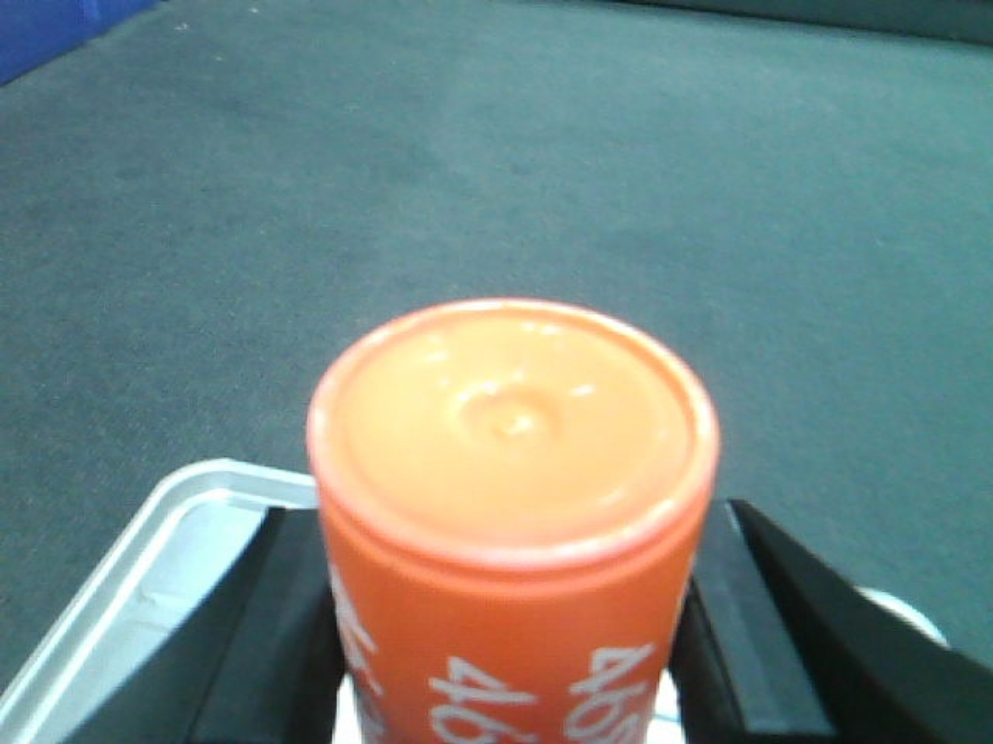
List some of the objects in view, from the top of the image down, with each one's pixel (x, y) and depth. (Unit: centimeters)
1. silver metal tray: [200, 516]; 23.1 cm
2. white round object: [899, 608]; 23.1 cm

